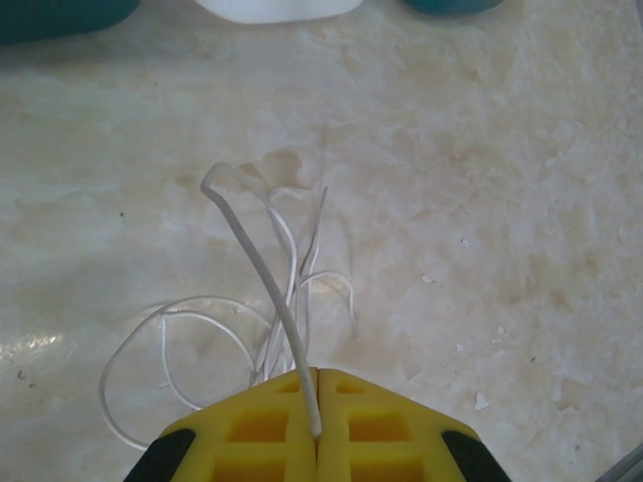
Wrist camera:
When the cream stone-look tabletop @ <501, 201> and pixel <467, 334> are compared by camera distance, the farther is the cream stone-look tabletop @ <501, 201>.
Measured from the camera, pixel <195, 365> is 0.195 metres away.
Of pixel <478, 277> and pixel <637, 159>, the camera is closer to pixel <478, 277>.
Ranking pixel <261, 240> and pixel <31, 420> by depth, the farther comes out as pixel <261, 240>.
From the viewpoint of this photo, pixel <322, 207> is 0.246 metres away.
The vector from the cream stone-look tabletop @ <501, 201> to pixel <478, 277> has a length of 0.075 metres.
